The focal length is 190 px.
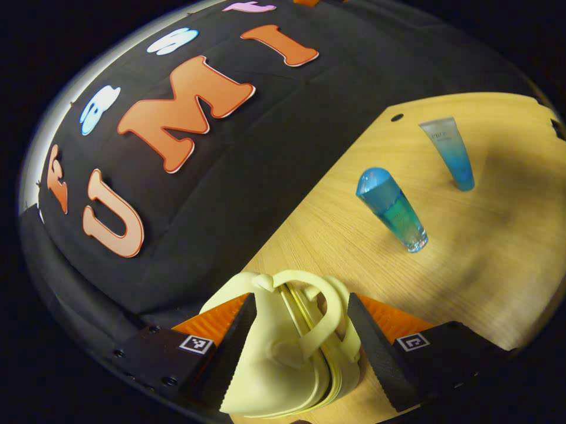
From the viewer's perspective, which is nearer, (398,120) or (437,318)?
(437,318)

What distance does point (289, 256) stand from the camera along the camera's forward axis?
1.651ft

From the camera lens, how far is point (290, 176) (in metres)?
0.64

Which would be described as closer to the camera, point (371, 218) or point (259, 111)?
point (371, 218)

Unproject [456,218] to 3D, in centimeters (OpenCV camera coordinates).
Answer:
(24.2, 0.9, 18.1)

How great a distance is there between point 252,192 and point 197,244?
287 mm

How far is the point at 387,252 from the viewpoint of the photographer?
260mm

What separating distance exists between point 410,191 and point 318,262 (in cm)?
25.2

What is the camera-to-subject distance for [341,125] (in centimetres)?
60.5

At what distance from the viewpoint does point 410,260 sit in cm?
21.4

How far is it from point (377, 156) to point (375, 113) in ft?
1.17

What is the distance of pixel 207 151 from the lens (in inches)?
20.63

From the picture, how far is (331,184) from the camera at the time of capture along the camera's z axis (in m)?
0.57

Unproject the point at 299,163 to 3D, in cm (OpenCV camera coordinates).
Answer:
(5.6, -19.1, 62.8)

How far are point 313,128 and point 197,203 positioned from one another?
48.4 cm

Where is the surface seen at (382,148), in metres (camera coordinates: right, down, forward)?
(0.281, -0.210, 0.460)

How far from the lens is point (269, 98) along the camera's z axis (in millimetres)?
518

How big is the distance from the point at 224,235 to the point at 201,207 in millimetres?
139

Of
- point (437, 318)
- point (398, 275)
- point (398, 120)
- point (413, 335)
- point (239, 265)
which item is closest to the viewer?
point (413, 335)

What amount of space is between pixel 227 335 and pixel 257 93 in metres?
0.67

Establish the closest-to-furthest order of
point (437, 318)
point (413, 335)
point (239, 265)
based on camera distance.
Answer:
point (413, 335) → point (437, 318) → point (239, 265)

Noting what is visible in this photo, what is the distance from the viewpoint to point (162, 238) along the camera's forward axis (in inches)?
22.06

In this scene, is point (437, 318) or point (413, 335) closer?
point (413, 335)
